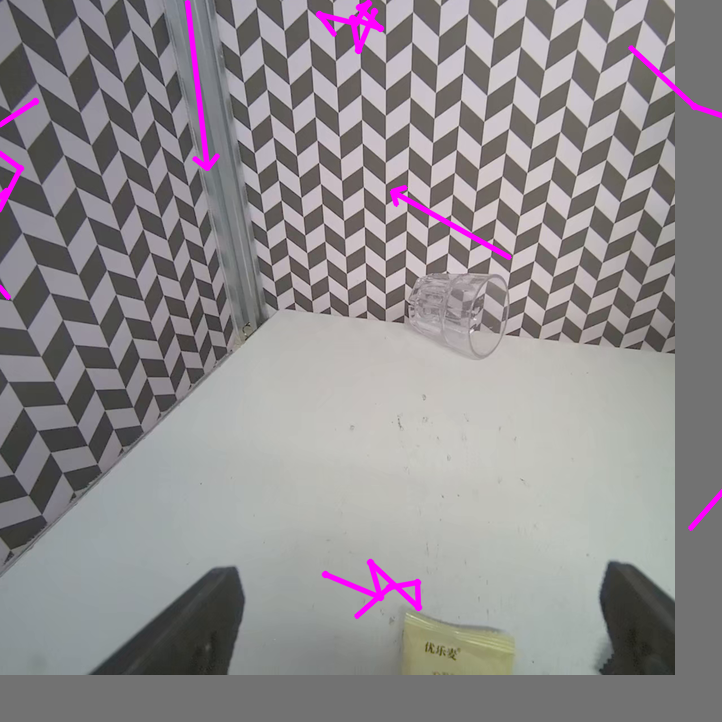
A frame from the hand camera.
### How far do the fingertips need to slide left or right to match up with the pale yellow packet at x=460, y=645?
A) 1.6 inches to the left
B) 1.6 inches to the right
B)

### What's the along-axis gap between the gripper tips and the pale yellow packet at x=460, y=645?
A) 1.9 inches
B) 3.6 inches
A)

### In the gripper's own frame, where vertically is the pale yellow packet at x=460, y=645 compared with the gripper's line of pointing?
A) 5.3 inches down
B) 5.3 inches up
A)

